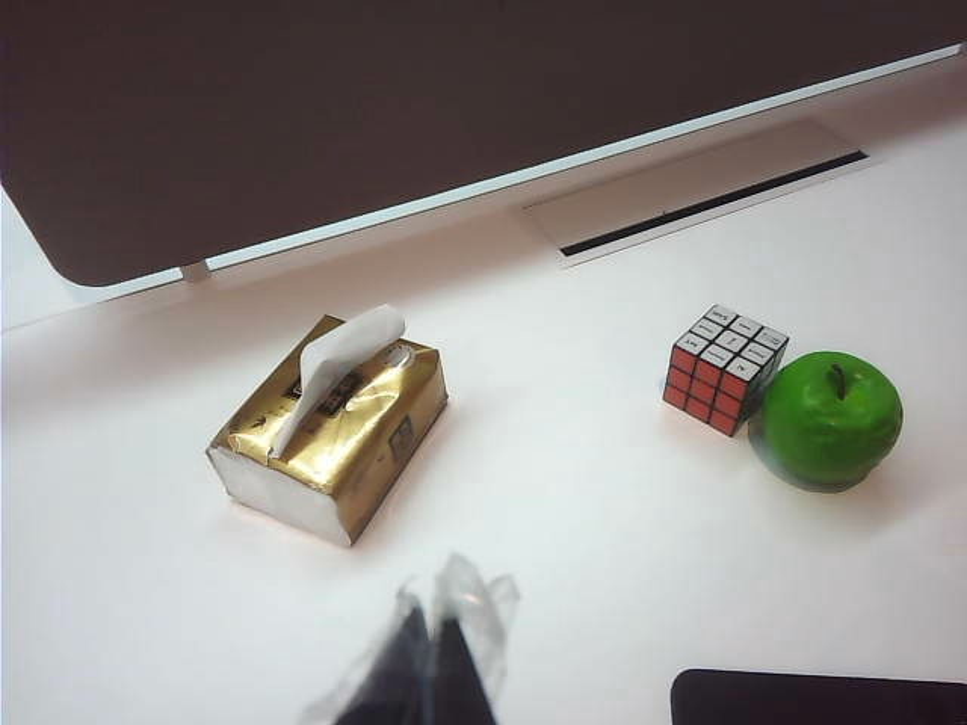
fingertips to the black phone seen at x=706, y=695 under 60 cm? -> yes
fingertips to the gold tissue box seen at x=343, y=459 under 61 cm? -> yes
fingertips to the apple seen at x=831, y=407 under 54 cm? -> yes
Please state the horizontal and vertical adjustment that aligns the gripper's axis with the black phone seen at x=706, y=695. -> right 11.7 cm, down 24.6 cm
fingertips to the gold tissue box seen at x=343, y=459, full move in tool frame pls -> left 8.6 cm, down 17.3 cm, forward 27.0 cm
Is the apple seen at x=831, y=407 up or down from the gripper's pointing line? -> down
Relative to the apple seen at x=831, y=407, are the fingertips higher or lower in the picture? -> lower
